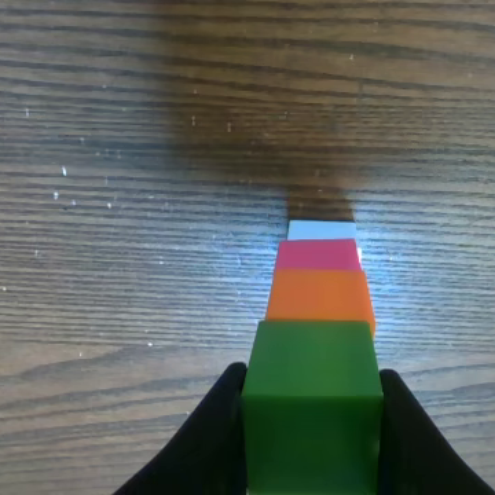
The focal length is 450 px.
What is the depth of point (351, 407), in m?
0.082
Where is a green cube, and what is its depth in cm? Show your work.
Position in the image: (314, 389)
Opposite edges: (242, 407), (381, 407)
Size in the image = 381 - 242 = 139 px
Real size: about 2.5 cm
Distance from the camera = focal length * real size / size in the image = 450 * 2.5 / 139 = 8.1 cm
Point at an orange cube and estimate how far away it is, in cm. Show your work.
Position in the image: (314, 294)
Opposite edges: (271, 289), (371, 303)
Size in the image = sqrt((371 - 271)^2 + (303 - 289)^2) = 101 px
Real size: about 2.6 cm
Distance from the camera = focal length * real size / size in the image = 450 * 2.6 / 101 = 11.6 cm
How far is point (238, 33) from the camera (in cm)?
15.0
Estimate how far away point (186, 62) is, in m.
0.153
